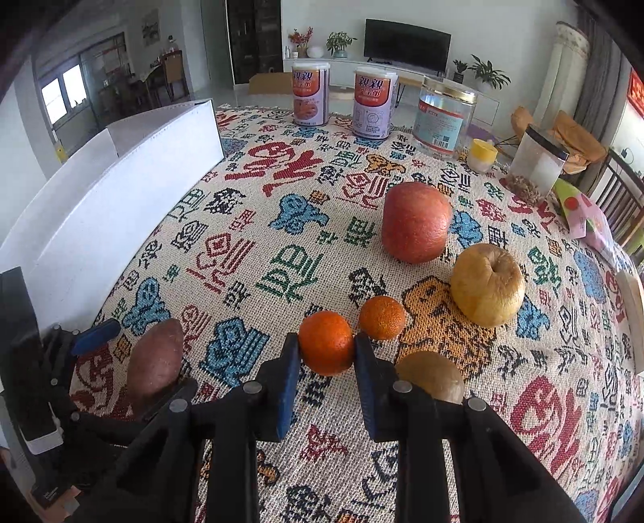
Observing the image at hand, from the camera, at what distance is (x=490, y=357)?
0.162 m

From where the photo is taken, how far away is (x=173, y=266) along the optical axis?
0.212 meters

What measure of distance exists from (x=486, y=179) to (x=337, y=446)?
406 mm

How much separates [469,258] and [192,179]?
0.330 meters

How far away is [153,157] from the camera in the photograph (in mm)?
199

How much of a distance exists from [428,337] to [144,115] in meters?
0.495

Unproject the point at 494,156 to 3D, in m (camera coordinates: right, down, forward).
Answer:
(0.269, -0.192, 0.295)

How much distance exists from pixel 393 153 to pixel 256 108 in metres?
0.358

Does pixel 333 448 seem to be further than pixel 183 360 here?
No

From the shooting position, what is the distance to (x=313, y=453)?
131 millimetres

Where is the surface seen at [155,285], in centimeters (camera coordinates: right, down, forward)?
(-16.5, 0.9, 19.9)

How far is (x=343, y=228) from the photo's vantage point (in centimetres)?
24.0

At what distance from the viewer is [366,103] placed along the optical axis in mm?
306

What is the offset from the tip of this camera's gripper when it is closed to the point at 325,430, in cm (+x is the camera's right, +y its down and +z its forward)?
(-0.1, 6.4, 1.1)

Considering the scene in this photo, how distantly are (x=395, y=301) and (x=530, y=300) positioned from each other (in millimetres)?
165

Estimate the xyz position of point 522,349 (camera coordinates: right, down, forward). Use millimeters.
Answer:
(178, 65, 165)

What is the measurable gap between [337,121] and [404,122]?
5.589 ft

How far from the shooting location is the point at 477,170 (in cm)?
32.3

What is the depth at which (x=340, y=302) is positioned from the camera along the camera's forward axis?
19.4 centimetres

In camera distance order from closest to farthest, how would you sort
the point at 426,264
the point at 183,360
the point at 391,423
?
1. the point at 391,423
2. the point at 183,360
3. the point at 426,264

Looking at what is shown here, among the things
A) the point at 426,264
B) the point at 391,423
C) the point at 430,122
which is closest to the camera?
the point at 391,423

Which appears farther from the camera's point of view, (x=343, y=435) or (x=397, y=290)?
(x=397, y=290)

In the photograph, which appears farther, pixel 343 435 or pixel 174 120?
pixel 174 120

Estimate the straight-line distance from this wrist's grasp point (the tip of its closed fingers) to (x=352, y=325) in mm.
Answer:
56

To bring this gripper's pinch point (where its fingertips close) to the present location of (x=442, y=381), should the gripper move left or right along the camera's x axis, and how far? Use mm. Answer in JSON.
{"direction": "right", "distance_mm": 63}

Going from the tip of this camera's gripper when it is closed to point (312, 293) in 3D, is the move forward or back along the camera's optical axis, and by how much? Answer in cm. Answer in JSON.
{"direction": "forward", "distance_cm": 7.0}

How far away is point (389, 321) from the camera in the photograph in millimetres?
161
